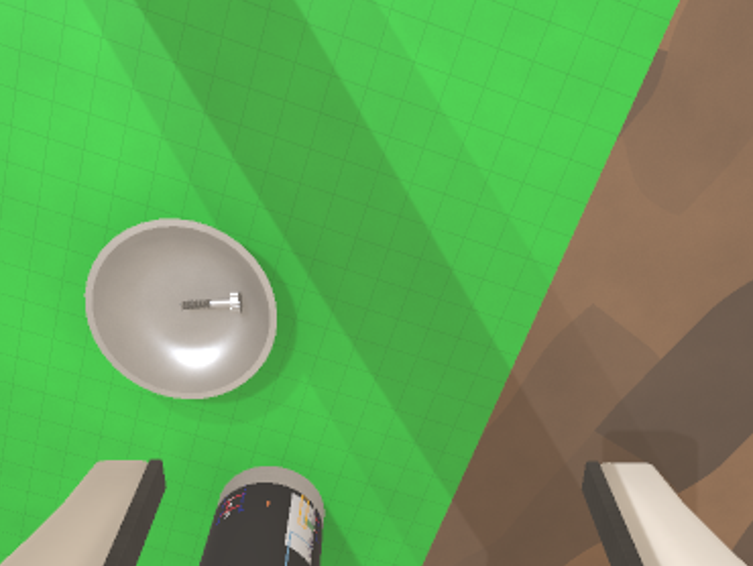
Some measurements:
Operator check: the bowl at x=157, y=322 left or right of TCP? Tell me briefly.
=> Looks like left.
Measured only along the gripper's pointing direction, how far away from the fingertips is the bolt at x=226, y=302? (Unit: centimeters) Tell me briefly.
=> Roughly 23.4 centimeters.
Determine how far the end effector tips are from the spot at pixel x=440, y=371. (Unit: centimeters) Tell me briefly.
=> It measures 27.3 centimeters.
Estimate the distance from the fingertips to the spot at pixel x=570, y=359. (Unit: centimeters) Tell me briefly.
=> About 28.5 centimeters from the spot at pixel x=570, y=359.
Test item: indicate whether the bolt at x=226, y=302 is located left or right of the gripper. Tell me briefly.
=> I'm going with left.
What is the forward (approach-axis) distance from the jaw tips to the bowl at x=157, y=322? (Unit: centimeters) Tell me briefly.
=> Something like 24.0 centimeters.
